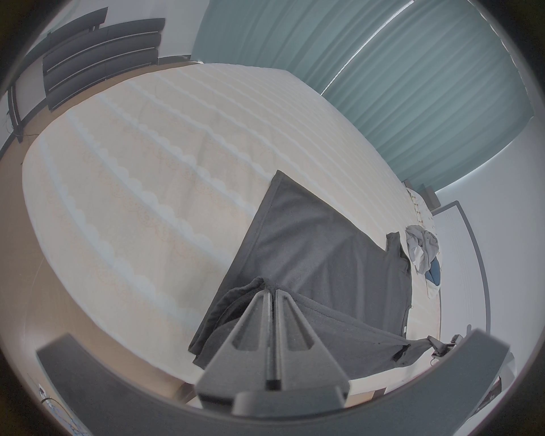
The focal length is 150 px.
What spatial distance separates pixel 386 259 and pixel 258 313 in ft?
1.430

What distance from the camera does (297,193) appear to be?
0.847 ft

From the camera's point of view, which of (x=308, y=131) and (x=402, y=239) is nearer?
(x=308, y=131)

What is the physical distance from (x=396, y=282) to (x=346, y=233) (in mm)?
279

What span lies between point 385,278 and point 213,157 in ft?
1.558

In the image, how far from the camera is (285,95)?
50.0 cm

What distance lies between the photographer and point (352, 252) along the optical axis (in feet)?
0.907

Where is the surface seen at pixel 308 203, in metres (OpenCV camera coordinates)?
(0.067, -0.027, 0.263)

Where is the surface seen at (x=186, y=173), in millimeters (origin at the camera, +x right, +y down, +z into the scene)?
(-117, -62, 181)

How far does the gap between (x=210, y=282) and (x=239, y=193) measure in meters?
0.127

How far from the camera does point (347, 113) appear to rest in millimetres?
1121

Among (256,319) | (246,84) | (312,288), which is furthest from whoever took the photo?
(246,84)

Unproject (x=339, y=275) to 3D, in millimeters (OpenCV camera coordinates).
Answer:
(119, 101, 236)

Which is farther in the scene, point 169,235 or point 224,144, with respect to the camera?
point 224,144

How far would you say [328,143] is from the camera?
0.459m

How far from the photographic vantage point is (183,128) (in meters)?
0.206

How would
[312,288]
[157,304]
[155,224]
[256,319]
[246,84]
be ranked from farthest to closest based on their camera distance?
1. [246,84]
2. [312,288]
3. [155,224]
4. [157,304]
5. [256,319]

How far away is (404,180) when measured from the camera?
1.340 m

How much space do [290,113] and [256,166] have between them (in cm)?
32.1

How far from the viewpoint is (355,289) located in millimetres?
244

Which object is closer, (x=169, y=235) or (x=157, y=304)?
(x=157, y=304)

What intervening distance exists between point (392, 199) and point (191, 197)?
2.792ft

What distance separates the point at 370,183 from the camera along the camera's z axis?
1.721 ft
